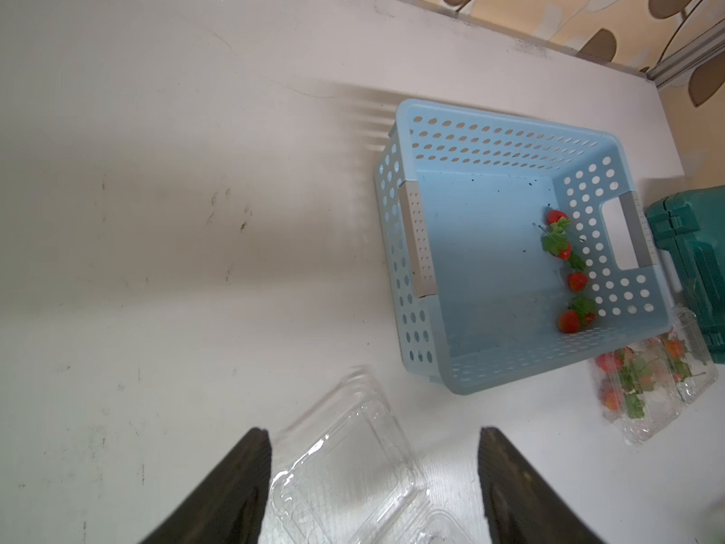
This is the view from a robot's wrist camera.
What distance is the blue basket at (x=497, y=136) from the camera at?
11.7 inches
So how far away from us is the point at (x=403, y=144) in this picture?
9.0 inches
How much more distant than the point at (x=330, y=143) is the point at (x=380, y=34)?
2.2 inches
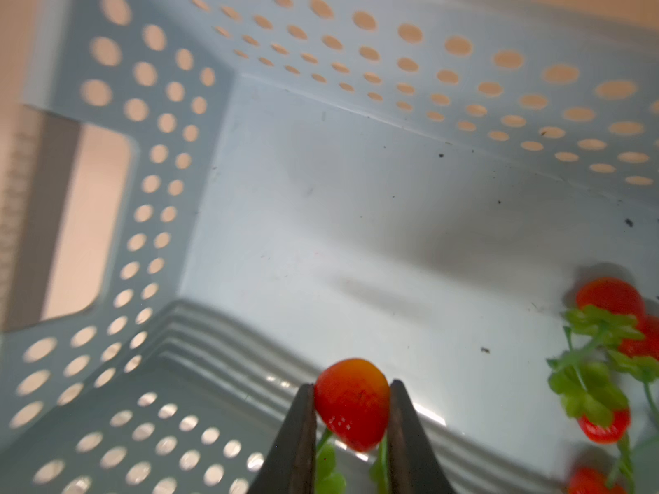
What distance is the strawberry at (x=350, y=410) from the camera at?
3.1 inches
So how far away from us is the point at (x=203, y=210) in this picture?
7.0 inches
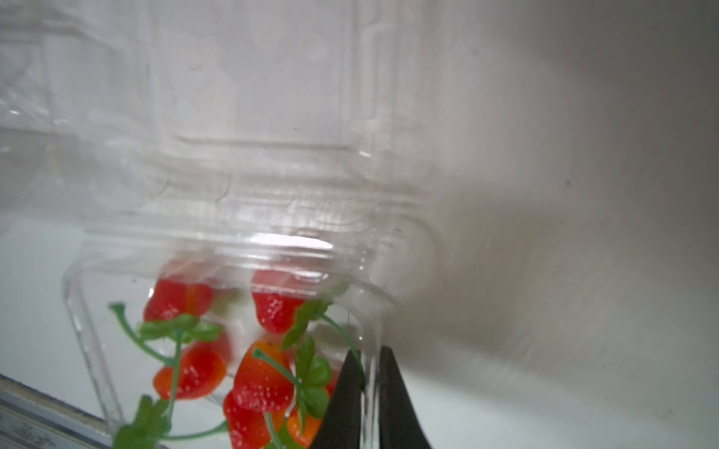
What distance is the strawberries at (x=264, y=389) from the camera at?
3.7 inches
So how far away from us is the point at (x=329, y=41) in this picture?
2.9 inches
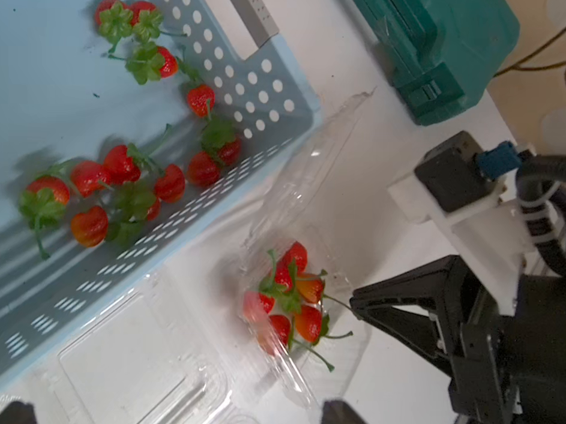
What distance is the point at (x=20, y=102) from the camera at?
8.9 inches
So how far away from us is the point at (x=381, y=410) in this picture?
14.7 inches
